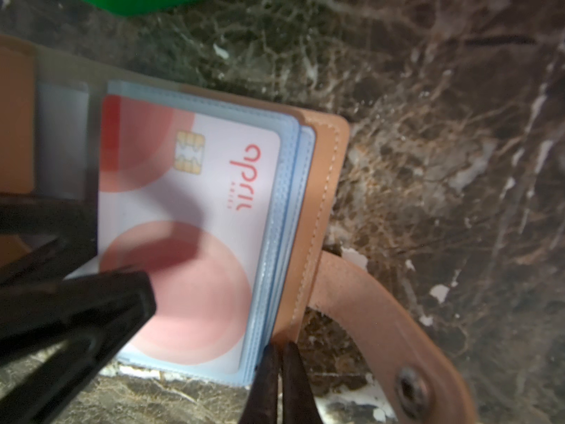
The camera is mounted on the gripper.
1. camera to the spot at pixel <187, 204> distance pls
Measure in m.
About 0.077 m.
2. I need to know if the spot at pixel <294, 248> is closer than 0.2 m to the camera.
Yes.
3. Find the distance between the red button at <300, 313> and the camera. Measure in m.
Can't see any red button.
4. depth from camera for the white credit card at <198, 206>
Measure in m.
About 0.077 m.
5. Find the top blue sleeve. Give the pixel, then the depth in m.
<284, 220>, 0.076 m
